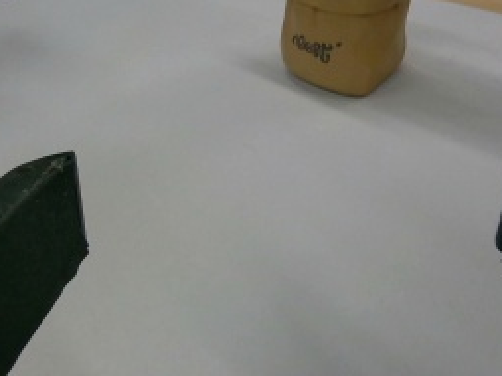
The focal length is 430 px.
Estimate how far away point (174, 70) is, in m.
0.34
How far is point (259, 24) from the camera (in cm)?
38.5
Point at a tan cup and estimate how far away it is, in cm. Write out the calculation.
Pixel: (342, 32)
Endpoints: (285, 10), (403, 24)
Span in the image = √((403 - 285)² + (24 - 10)²) = 119 px
Physical span ≈ 7.3 cm
Distance = focal length × physical span / span in the image = 430 × 7.3 / 119 = 26.4 cm
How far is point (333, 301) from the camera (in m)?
0.18
